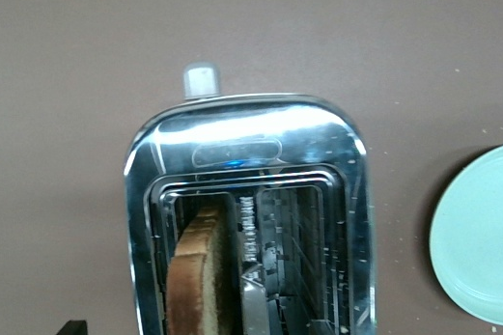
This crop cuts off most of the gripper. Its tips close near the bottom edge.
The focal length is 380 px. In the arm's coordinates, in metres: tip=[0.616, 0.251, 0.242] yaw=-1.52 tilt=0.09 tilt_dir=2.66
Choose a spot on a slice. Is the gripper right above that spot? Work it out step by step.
Slice: pixel (199, 303)
Spot straight below the gripper: (206, 295)
Gap right in the picture ≈ -0.003 m
Gap up in the picture ≈ -0.002 m
Picture right, in the arm's axes = (cos(yaw), sin(yaw)) = (cos(-1.52), sin(-1.52)) = (0.051, -0.999)
Picture up, in the arm's axes = (-sin(yaw), cos(yaw)) = (0.999, 0.051)
Move = gap right * picture right + gap up * picture up = -0.003 * (0.051, -0.999) + (-0.002) * (0.999, 0.051) = (-0.002, 0.003) m
New position = tip + move = (0.616, 0.251) + (-0.002, 0.003) = (0.614, 0.254) m
Distance to move = sqrt((-0.002)^2 + 0.003^2) = 0.004 m
Lined up (within 0.02 m)? 0.004 < 0.02, so yes
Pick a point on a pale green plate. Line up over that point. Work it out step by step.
Pale green plate: pixel (481, 221)
Spot straight below the gripper: (206, 295)
Gap right in the picture ≈ 0.276 m
Gap up in the picture ≈ -0.020 m (measured in the arm's xy plane; from this camera angle, the point appears above the landing spot)
Picture right, in the arm's axes = (cos(yaw), sin(yaw)) = (cos(-1.52), sin(-1.52)) = (0.051, -0.999)
Picture up, in the arm's axes = (-sin(yaw), cos(yaw)) = (0.999, 0.051)
Move = gap right * picture right + gap up * picture up = 0.276 * (0.051, -0.999) + (-0.020) * (0.999, 0.051) = (-0.006, -0.277) m
New position = tip + move = (0.616, 0.251) + (-0.006, -0.277) = (0.610, -0.026) m
Distance to move = sqrt((-0.006)^2 + (-0.277)^2) = 0.277 m
Lined up before the move (within 0.02 m)? 0.277 >= 0.02, so no
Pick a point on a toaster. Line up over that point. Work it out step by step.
Toaster: pixel (276, 157)
Spot straight below the gripper: (206, 295)
Gap right in the picture ≈ 0.040 m
Gap up in the picture ≈ 0.068 m
Picture right, in the arm's axes = (cos(yaw), sin(yaw)) = (cos(-1.52), sin(-1.52)) = (0.051, -0.999)
Picture up, in the arm's axes = (-sin(yaw), cos(yaw)) = (0.999, 0.051)
Move = gap right * picture right + gap up * picture up = 0.040 * (0.051, -0.999) + 0.068 * (0.999, 0.051) = (0.070, -0.036) m
New position = tip + move = (0.616, 0.251) + (0.070, -0.036) = (0.686, 0.215) m
Distance to move = sqrt(0.070^2 + (-0.036)^2) = 0.079 m
Lined up before the move (within 0.02 m)? 0.079 >= 0.02, so no
